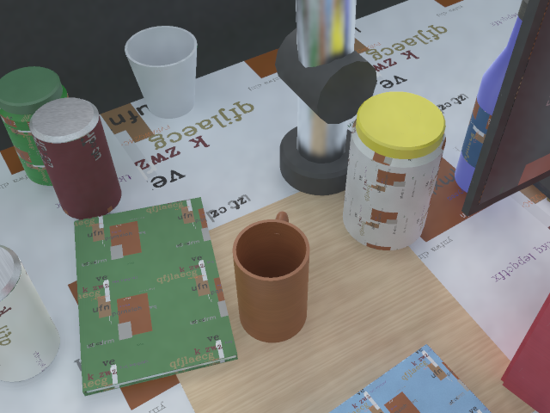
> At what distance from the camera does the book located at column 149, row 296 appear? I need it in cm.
61.1
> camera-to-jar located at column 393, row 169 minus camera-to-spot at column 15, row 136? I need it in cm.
-10.9
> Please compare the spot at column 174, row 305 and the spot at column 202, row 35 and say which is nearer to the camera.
spot at column 174, row 305
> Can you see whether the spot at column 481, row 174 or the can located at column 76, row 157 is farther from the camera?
can located at column 76, row 157
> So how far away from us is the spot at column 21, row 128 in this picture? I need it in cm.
65.3
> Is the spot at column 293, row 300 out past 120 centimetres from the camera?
No.
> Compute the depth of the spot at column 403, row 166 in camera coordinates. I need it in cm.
55.5
